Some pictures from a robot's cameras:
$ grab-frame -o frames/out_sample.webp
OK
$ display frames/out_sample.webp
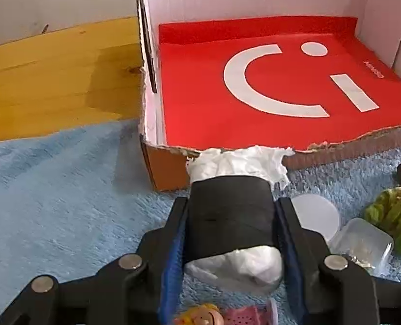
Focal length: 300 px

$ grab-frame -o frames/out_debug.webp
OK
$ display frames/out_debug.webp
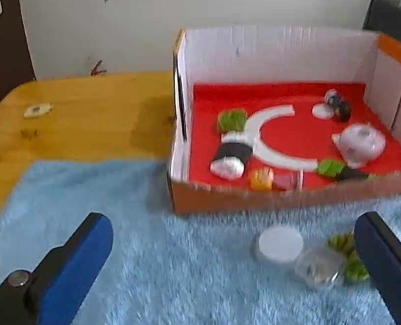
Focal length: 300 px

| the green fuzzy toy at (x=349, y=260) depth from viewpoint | 195mm |
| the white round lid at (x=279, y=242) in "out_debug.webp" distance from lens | 223mm |
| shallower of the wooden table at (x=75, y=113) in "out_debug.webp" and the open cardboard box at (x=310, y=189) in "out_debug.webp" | The open cardboard box |
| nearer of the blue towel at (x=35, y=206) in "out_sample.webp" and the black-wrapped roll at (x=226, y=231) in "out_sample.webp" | The black-wrapped roll |
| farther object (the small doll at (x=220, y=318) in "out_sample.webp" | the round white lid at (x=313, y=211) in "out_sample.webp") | The round white lid |
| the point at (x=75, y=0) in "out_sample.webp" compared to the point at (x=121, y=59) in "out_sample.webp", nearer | The point at (x=121, y=59) in "out_sample.webp" |
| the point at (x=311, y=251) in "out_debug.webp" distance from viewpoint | 210mm |
